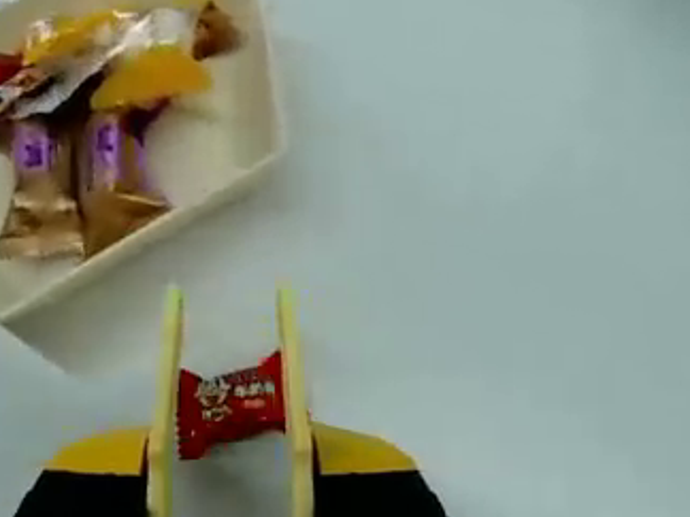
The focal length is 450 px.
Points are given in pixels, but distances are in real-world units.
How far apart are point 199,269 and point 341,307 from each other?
0.055 meters

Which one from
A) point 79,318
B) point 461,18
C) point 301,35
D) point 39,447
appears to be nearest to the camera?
point 39,447

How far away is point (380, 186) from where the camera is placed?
0.189 m

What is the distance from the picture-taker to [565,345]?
0.171 meters

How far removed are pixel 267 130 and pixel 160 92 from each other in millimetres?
47

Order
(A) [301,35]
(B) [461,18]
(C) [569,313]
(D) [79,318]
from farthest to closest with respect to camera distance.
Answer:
(B) [461,18]
(A) [301,35]
(C) [569,313]
(D) [79,318]

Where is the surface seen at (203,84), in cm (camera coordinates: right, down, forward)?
(-5.5, -7.1, 16.6)

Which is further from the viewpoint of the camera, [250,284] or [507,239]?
[507,239]

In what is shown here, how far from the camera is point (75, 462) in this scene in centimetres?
7.3

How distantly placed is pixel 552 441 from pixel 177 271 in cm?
16.1

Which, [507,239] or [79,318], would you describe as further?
[507,239]

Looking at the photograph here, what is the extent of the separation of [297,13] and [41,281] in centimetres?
20.1

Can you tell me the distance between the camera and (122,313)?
15.1 cm

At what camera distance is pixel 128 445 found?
0.270 feet

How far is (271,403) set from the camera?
0.451ft

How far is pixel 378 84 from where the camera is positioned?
0.216 m

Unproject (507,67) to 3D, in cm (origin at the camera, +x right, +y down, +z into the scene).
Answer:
(10.2, -10.8, 23.8)

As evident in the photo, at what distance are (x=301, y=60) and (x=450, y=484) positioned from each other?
0.205m

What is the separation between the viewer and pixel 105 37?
16.7cm

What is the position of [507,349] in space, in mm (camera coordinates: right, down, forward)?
(65, 36, 167)

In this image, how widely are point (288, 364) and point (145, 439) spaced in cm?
3.8

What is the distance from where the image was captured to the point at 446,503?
0.461 feet

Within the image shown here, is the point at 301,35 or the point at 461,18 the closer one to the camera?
the point at 301,35
